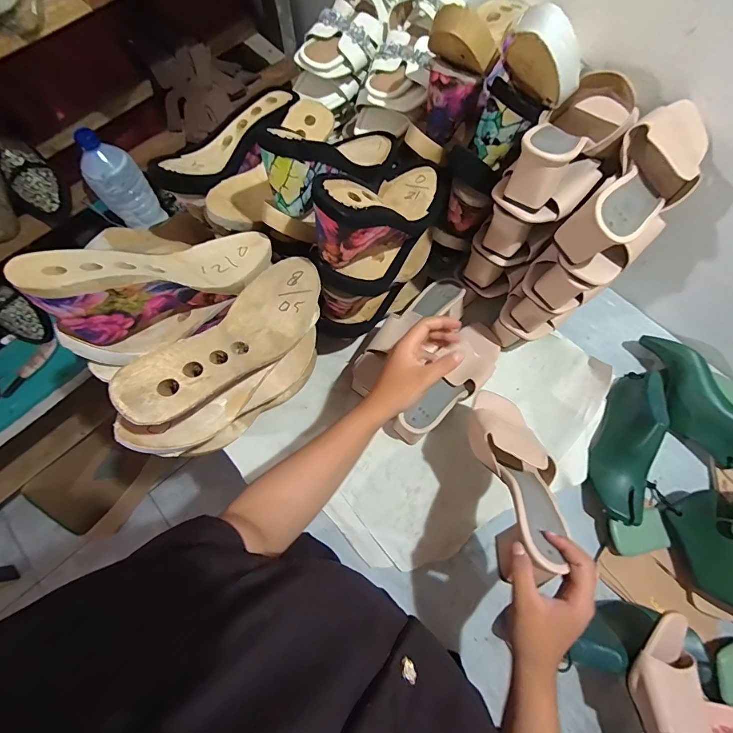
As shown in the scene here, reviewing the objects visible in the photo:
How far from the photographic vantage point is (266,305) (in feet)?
1.390

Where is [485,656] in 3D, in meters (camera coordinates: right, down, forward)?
(0.155, 0.378, 0.499)

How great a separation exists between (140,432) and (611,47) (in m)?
0.691

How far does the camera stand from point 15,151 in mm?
618

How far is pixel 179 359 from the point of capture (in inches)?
13.34

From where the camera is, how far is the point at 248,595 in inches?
9.55

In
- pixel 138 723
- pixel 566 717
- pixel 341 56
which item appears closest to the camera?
pixel 138 723

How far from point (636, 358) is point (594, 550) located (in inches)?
12.76

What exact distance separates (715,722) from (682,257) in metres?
0.595

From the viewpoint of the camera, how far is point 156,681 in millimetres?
182

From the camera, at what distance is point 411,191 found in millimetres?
494

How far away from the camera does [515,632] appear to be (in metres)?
0.342

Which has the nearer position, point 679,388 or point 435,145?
point 435,145

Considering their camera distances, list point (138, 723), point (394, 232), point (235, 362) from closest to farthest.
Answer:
point (138, 723) < point (235, 362) < point (394, 232)

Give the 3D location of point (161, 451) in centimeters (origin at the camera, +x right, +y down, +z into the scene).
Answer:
(-19.5, 8.1, 36.6)

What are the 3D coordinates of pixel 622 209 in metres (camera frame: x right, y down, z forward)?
(0.258, -0.159, 0.388)

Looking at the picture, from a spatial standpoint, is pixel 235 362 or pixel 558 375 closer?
pixel 235 362

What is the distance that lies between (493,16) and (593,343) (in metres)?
0.492

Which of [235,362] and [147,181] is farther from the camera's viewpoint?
[147,181]

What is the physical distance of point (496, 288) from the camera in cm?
61.6

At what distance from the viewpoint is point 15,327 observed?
0.763 meters

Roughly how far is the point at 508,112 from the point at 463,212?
5.46 inches

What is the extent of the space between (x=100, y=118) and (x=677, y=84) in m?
0.976
